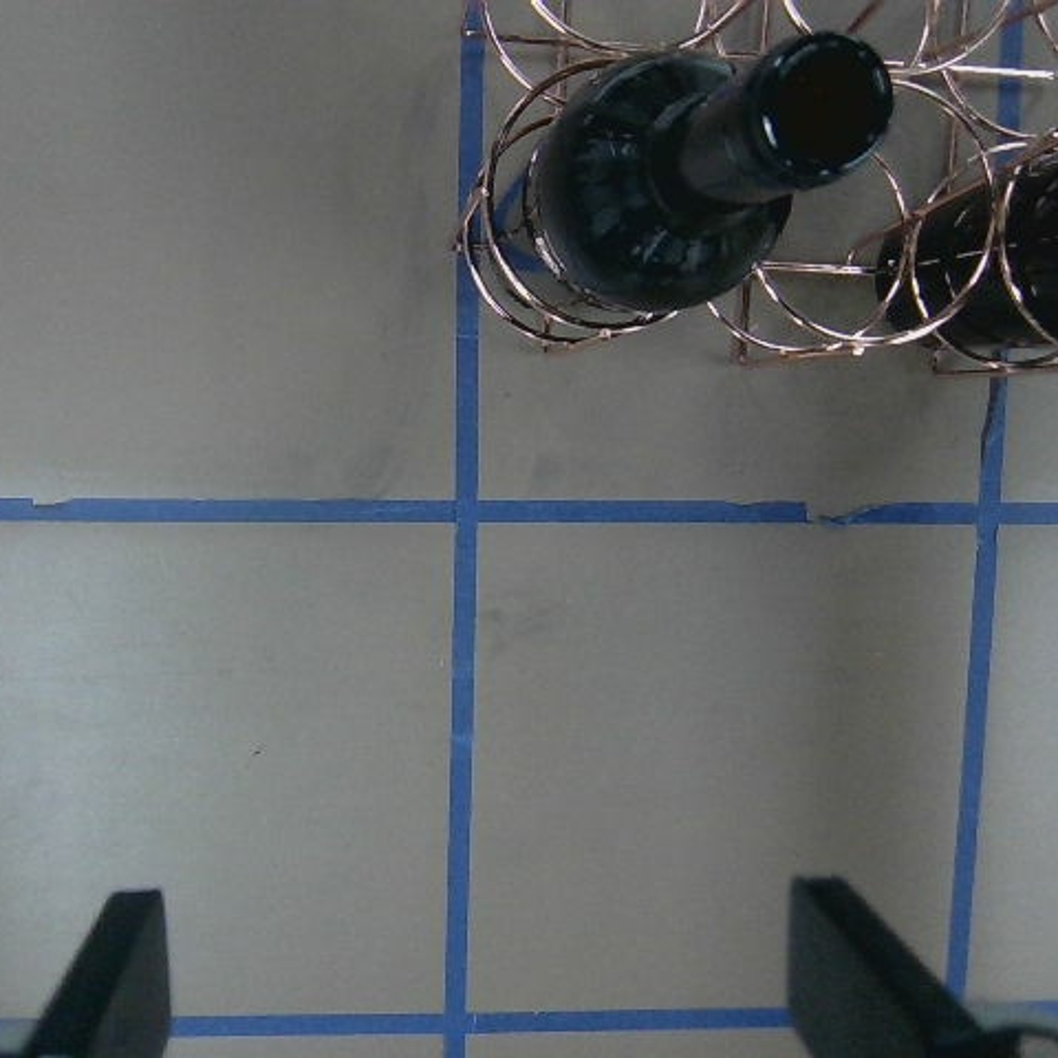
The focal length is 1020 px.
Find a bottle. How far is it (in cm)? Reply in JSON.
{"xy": [666, 170], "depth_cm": 24.4}
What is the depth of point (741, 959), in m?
0.477
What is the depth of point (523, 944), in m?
0.472
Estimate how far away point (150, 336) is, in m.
0.439
